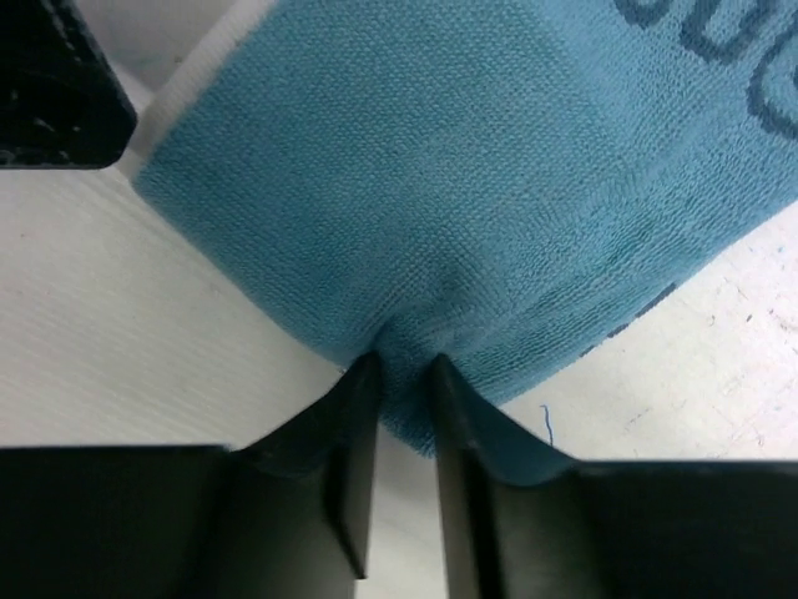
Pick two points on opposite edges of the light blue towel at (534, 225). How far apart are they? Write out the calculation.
Real size ≈ 14.9 cm
Opposite edges: (175, 225), (756, 225)
Apparent size = 756 - 175 = 581 px
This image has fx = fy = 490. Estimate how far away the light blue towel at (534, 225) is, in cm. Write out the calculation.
Depth = focal length · real size / apparent size = 490 · 14.9 / 581 = 12.6 cm
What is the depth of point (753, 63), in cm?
11.8
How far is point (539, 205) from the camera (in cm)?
12.0
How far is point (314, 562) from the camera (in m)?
0.07
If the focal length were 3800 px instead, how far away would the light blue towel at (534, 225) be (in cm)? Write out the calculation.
Depth = focal length · real size / apparent size = 3800 · 14.9 / 581 = 97.5 cm
